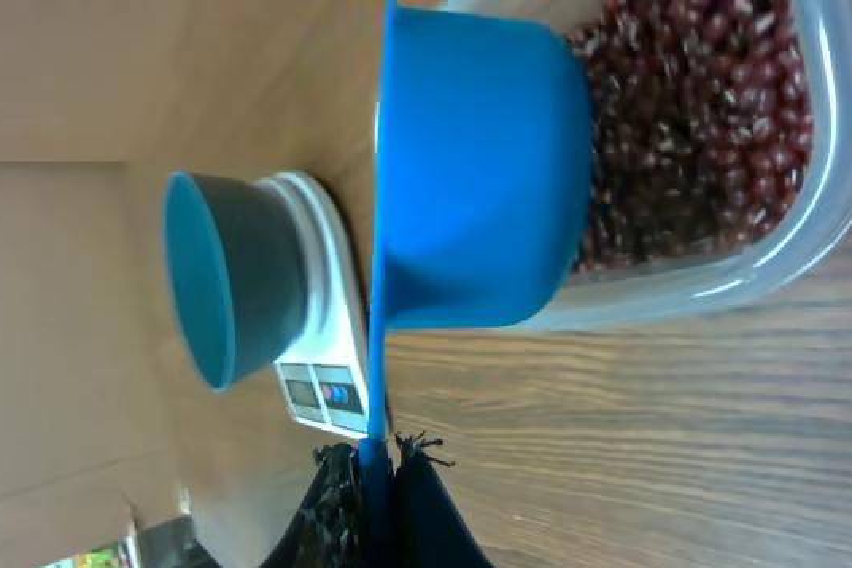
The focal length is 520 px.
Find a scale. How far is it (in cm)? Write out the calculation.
Position in the image: (321, 365)
Opposite edges: (303, 173), (328, 430)
Apparent size = √((328 - 303)² + (430 - 173)²) = 258 px
True size ≈ 21.7 cm
Distance from the camera = focal length · true size / apparent size = 520 · 21.7 / 258 = 43.7 cm
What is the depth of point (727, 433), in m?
0.197
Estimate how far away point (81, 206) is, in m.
1.070
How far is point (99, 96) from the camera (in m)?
0.768
